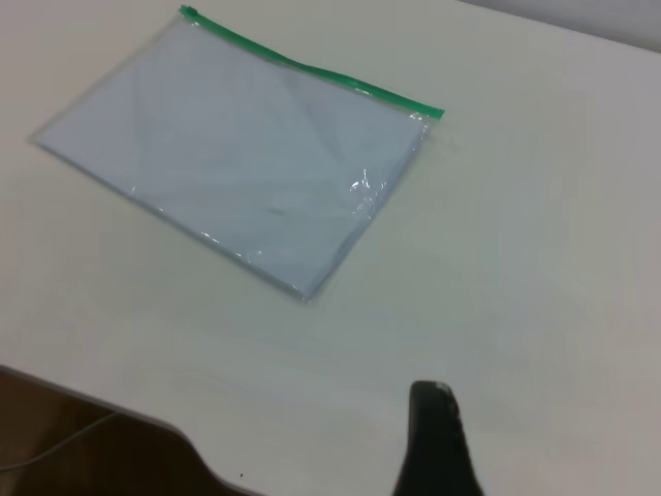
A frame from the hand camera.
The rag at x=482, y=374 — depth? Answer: I can't tell, because I don't see any rag.
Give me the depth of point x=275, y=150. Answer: 59.9 cm
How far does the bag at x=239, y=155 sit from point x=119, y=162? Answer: 11.0 cm
